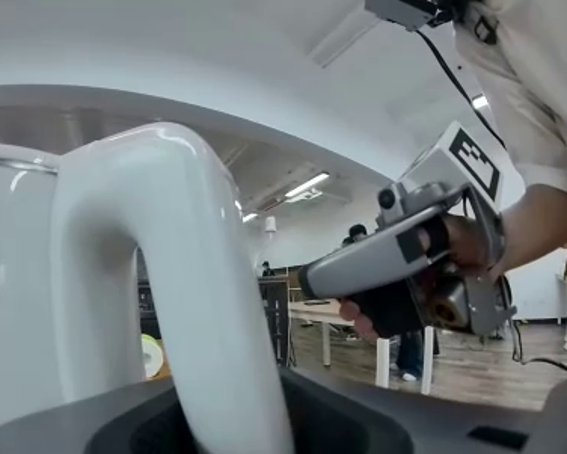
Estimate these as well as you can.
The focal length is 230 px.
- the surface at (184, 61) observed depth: 1.43m.
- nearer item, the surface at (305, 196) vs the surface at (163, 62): The surface at (163, 62).
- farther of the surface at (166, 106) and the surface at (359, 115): The surface at (359, 115).
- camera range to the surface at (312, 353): 2.75m.
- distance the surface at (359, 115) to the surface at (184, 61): 2.14m.
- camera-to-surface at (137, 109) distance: 1.27m.
